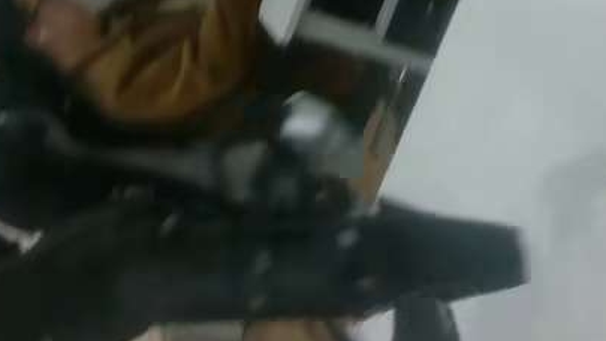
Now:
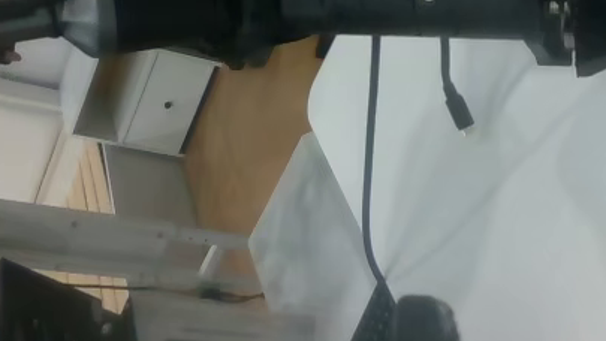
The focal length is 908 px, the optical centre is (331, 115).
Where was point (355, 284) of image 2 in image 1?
out of view
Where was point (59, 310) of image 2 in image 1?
out of view
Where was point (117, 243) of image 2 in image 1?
out of view
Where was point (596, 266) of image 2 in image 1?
out of view
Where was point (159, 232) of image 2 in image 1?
out of view
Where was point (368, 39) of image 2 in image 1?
hidden
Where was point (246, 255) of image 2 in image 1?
out of view
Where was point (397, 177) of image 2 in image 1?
out of view
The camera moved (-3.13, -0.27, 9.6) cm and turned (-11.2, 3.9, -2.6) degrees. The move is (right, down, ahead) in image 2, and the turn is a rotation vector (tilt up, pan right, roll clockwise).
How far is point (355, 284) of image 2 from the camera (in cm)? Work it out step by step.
Same point in image 1: out of view, so can't triangulate
Estimated depth: about 127.9 cm
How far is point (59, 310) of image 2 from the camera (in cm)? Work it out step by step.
Same point in image 1: out of view, so can't triangulate
Estimated depth: about 121.7 cm
